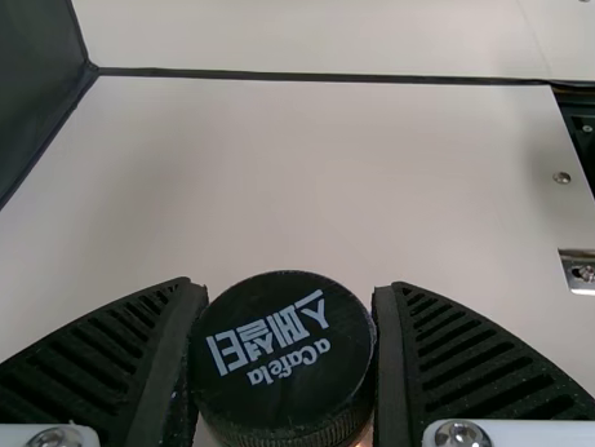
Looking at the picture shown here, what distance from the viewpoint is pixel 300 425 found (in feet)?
0.31

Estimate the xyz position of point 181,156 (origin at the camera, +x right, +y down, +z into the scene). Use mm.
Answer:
(-99, -56, 439)

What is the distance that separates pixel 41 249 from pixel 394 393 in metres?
0.35

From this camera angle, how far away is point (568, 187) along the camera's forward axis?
1.267 ft

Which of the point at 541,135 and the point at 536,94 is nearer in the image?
the point at 541,135

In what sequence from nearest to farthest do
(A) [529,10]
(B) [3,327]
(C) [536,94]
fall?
(B) [3,327], (C) [536,94], (A) [529,10]

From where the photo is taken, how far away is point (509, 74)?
20.09 inches

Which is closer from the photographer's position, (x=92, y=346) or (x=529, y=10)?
(x=92, y=346)

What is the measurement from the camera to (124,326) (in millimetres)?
105

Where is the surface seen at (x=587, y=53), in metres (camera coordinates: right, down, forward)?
(0.315, -0.184, 0.533)

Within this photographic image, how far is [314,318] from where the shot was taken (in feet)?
0.36

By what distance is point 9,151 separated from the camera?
416mm

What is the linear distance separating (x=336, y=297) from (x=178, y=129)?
15.23 inches

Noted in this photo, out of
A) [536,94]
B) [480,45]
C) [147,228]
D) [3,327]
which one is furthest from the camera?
[480,45]

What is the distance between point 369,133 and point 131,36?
0.34 m

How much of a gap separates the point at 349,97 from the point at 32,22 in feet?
0.92

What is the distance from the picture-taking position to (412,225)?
367 mm

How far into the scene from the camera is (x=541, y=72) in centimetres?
51.0

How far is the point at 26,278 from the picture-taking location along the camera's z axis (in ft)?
1.15

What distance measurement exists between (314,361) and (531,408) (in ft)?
0.14

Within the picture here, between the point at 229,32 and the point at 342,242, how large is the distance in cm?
35.8

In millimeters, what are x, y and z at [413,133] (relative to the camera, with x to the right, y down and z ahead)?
(103, -79, 445)
